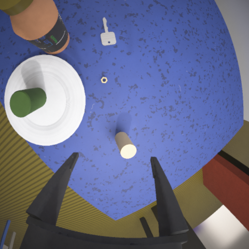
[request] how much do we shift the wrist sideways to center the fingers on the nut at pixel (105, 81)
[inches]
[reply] left 1.0 inches
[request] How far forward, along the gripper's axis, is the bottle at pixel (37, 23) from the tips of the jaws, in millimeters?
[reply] roughly 17 millimeters
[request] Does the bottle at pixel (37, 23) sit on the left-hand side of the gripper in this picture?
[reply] yes
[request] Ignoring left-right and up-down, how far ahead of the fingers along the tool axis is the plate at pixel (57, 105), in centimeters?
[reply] roughly 9.8 centimeters
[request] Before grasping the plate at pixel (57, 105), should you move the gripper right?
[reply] no
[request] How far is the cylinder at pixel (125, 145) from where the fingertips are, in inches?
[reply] roughly 3.3 inches
